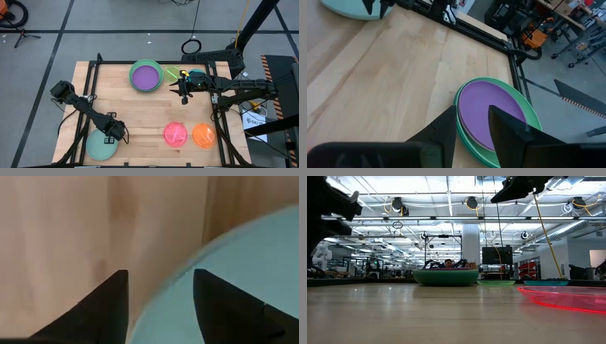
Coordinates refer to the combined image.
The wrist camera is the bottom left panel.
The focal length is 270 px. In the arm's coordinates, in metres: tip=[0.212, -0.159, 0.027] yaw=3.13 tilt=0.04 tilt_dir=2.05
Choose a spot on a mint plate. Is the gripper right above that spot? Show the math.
Mint plate: pixel (282, 285)
Going straight down, the gripper lands at: (152, 249)
Gap right in the image ≈ 0.070 m
Gap up in the image ≈ -0.020 m
Image right, in the arm's axes = (cos(yaw), sin(yaw)) = (cos(3.13), sin(3.13)) = (-1.000, 0.012)
Image up, in the arm's axes = (-sin(yaw), cos(yaw)) = (-0.012, -1.000)
Move = gap right · image right + gap up · image up = 0.070 · (-1.000, 0.012) + (-0.020) · (-0.012, -1.000) = (-0.070, 0.021) m
Target = tip + move = (0.212, -0.159) + (-0.070, 0.021) = (0.142, -0.138) m
Distance to move = √((-0.070)² + 0.021²) = 0.073 m
Lined up (within 0.02 m)? 0.073 ≥ 0.02, so no
